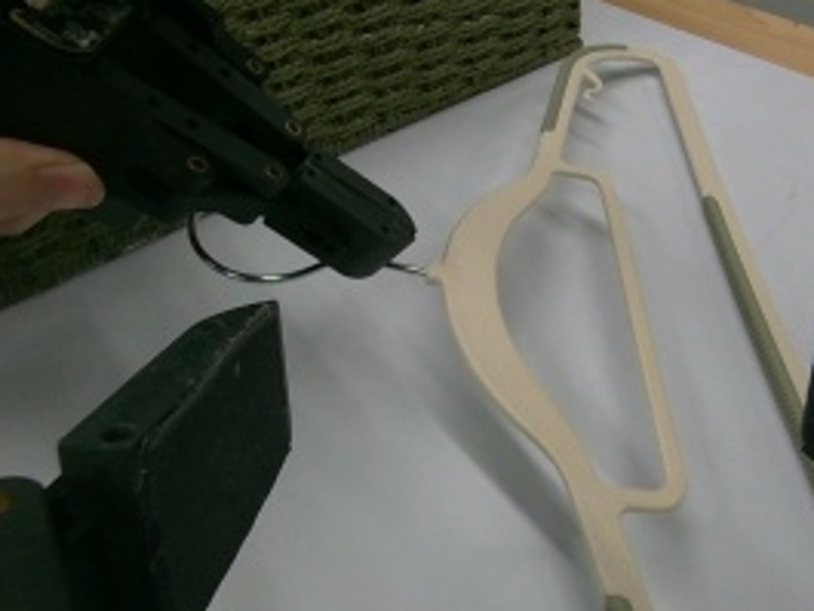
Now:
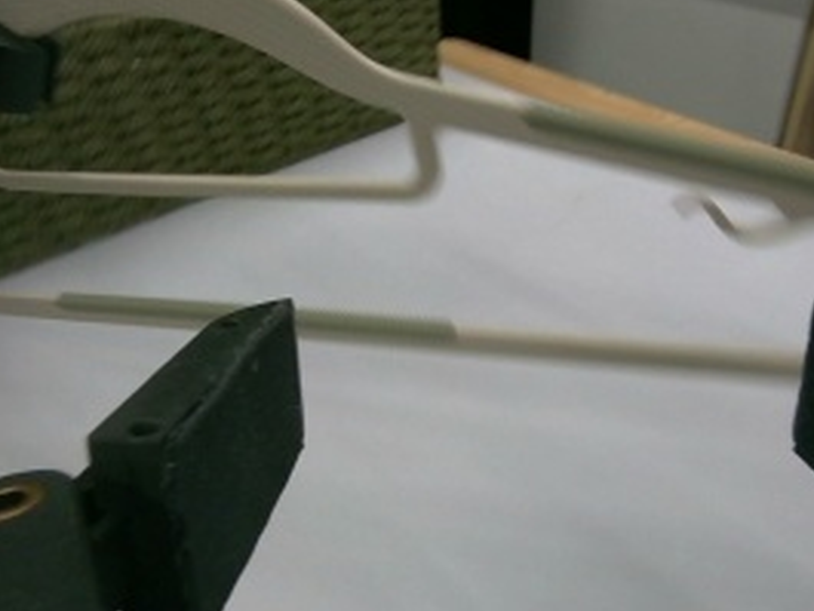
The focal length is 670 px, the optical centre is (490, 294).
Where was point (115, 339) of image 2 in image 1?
hidden
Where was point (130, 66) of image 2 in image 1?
hidden
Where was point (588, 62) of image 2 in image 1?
out of view
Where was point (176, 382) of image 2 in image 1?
on the gripper
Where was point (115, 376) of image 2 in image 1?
hidden
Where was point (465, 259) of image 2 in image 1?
[636, 296]
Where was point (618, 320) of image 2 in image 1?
out of view
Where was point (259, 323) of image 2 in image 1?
on the gripper
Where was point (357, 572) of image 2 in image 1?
out of view
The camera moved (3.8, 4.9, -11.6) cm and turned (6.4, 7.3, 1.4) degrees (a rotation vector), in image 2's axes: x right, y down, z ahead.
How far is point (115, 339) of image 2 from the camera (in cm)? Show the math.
Same point in image 1: hidden, so can't triangulate
Depth ≈ 33.7 cm
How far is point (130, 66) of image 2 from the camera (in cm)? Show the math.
Same point in image 1: hidden, so can't triangulate
Depth ≈ 37.5 cm
